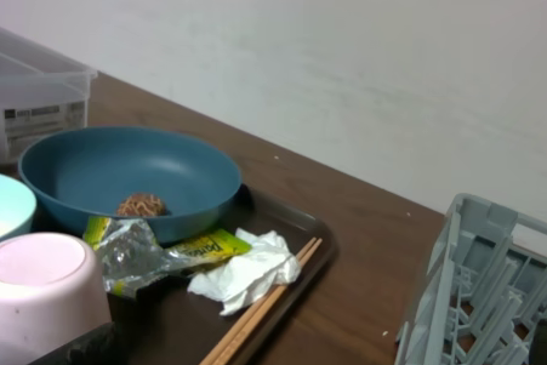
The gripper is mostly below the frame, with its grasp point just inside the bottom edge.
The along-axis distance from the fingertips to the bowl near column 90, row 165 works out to 34 centimeters.
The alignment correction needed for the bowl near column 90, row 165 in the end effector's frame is 27 centimeters to the left and 6 centimeters down.
